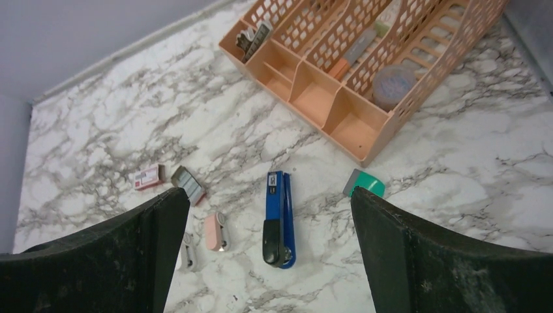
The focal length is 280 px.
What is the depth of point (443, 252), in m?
0.07
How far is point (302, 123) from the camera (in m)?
0.50
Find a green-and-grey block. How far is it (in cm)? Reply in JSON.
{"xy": [362, 179], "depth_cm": 41.8}
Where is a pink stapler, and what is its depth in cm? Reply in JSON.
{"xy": [218, 242], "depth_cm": 45.6}
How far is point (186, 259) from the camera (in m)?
0.50
